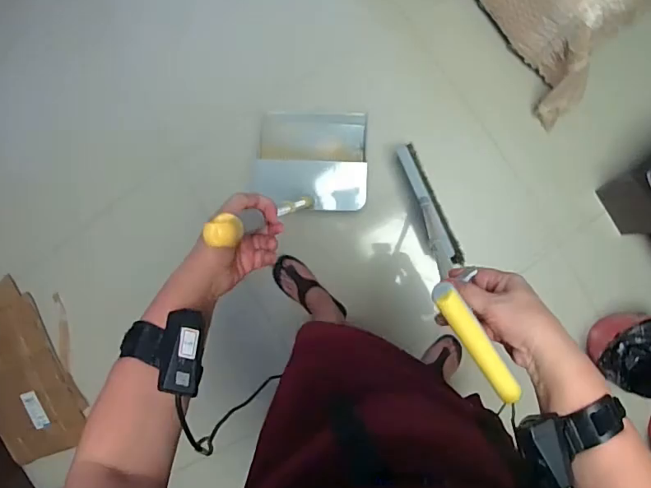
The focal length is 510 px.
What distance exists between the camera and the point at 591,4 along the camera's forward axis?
93.1 cm

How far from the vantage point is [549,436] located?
35.8cm

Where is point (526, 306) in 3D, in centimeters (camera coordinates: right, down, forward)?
(17.4, 5.7, 41.7)

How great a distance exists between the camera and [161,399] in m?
0.383

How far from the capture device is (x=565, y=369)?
383 millimetres

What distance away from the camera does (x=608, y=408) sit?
359 millimetres

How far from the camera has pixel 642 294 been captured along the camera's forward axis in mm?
1193

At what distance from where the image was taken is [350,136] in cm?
118.1

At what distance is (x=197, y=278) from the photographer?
0.470m

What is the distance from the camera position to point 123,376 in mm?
388
